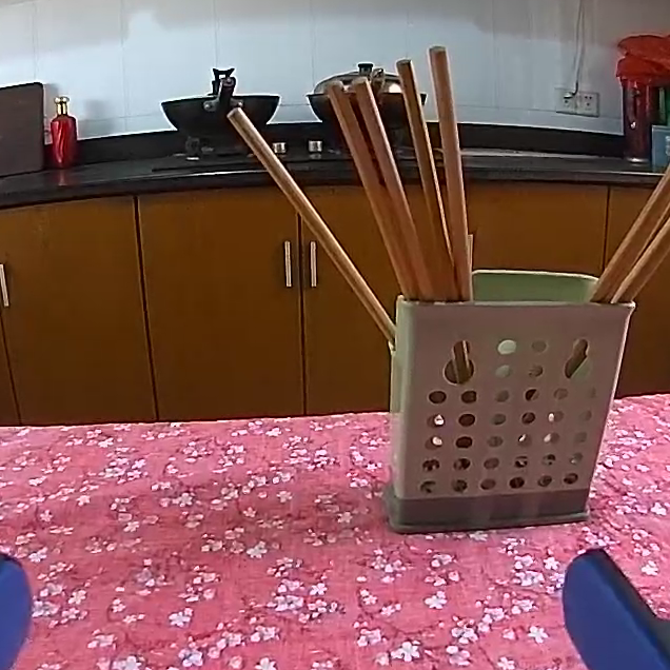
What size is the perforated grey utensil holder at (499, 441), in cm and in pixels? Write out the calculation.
Physical span ≈ 15.4 cm
Opposite edges: (502, 527), (516, 272)
Span in the image = √((516 − 502)² + (527 − 272)²) = 255 px
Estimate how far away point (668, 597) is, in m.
0.29
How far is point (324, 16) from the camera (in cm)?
178.0
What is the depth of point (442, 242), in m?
0.30
